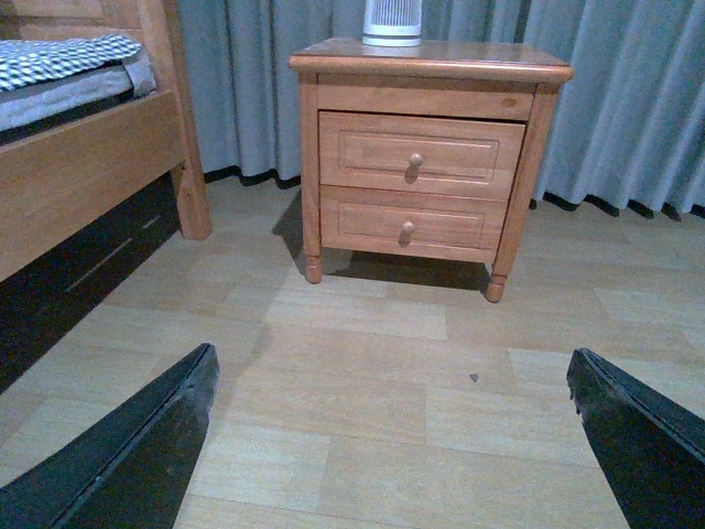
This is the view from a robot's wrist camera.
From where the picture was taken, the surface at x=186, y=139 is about 102.2 centimeters away.
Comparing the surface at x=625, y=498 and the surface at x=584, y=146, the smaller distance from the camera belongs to the surface at x=625, y=498.
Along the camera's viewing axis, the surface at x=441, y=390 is 75.0 centimeters out.
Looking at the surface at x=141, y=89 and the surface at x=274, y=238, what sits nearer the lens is the surface at x=141, y=89.
